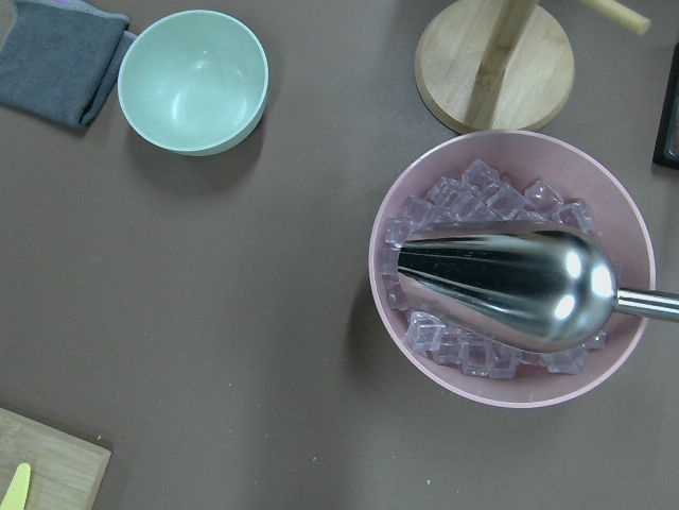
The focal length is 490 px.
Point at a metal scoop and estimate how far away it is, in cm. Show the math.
Position in the image: (534, 287)
Edges: (535, 351), (541, 224)
Size in pixels = sqrt((541 - 535)^2 + (351 - 224)^2) = 127 px
Actual size: about 8.8 cm
Distance from the camera = focal length * actual size / size in pixels = 490 * 8.8 / 127 = 34.0 cm
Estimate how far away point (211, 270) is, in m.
0.45
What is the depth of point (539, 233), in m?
0.34
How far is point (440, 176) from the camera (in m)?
0.40
